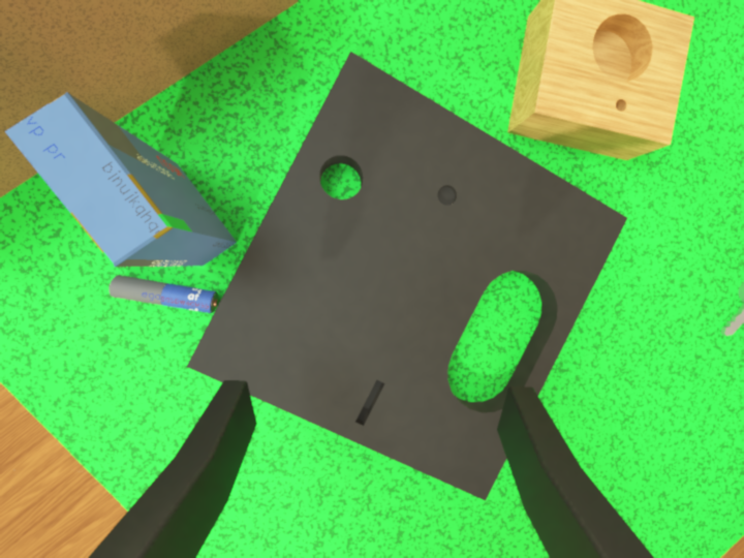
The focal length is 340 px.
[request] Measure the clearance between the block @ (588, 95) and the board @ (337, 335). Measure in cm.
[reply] 1.3
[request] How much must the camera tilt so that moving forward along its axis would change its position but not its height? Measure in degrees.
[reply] 83
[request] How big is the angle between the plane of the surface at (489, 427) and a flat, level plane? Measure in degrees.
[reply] 0
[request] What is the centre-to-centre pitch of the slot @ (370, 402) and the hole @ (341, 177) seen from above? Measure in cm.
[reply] 10.7
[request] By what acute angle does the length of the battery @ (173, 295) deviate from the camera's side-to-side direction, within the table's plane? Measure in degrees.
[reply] 11
